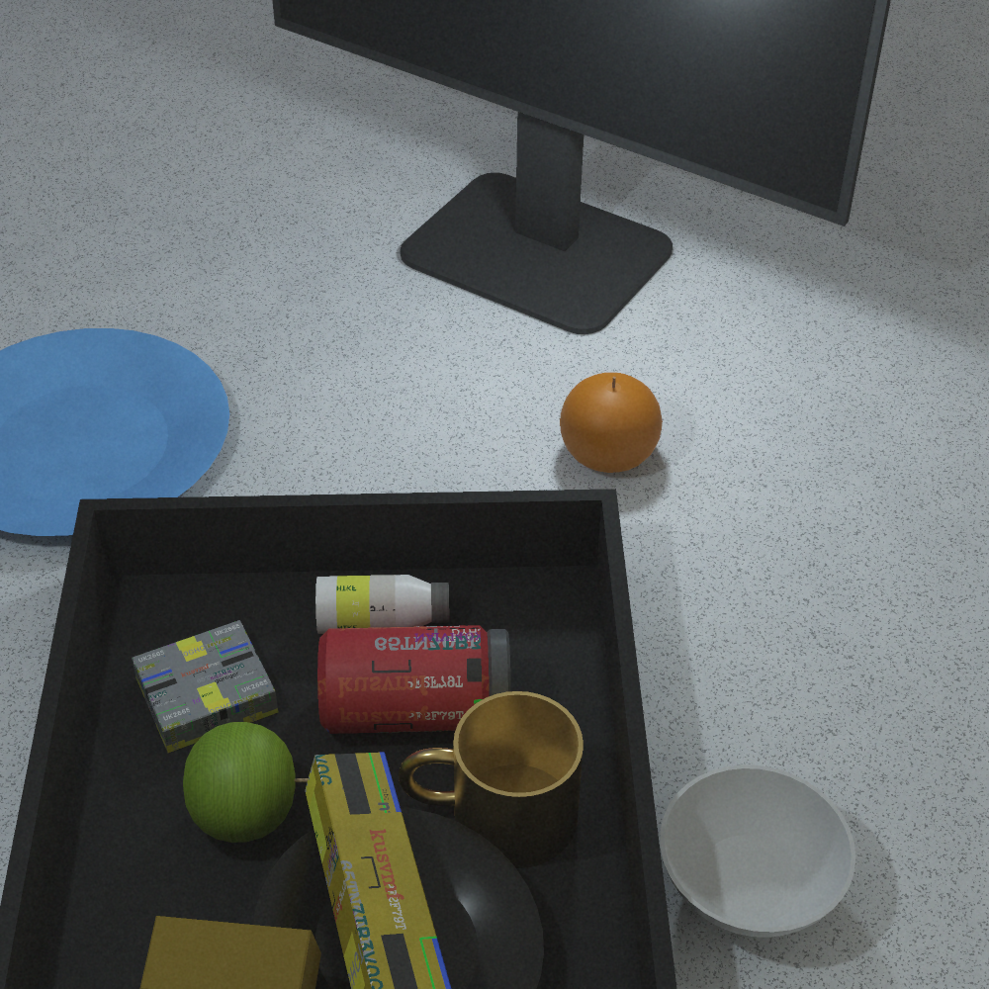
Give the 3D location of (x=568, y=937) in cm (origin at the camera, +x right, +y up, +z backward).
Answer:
(4.7, -28.3, -107.2)

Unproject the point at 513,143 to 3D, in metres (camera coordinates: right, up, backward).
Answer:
(0.020, 0.359, -1.715)

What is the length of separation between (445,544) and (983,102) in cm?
87.5

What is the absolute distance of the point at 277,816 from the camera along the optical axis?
3.569 ft

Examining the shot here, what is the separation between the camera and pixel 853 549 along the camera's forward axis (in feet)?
4.323

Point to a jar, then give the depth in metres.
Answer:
[407, 676], 1.137 metres

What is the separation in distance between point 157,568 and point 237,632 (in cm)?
10.9

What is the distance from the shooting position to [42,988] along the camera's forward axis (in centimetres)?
104.4

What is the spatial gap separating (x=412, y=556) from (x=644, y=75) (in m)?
0.447

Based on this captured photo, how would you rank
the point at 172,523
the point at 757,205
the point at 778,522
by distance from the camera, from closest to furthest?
the point at 172,523 → the point at 778,522 → the point at 757,205

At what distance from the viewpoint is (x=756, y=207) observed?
1.640 m

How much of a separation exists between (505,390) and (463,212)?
0.250 m

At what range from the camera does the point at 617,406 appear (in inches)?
52.14

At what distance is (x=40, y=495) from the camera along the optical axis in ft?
4.419

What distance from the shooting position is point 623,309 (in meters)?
1.527

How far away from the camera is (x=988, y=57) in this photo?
72.47 inches

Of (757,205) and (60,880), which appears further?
(757,205)

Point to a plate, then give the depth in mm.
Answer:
(101, 423), 1408 mm

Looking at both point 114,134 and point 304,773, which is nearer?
point 304,773
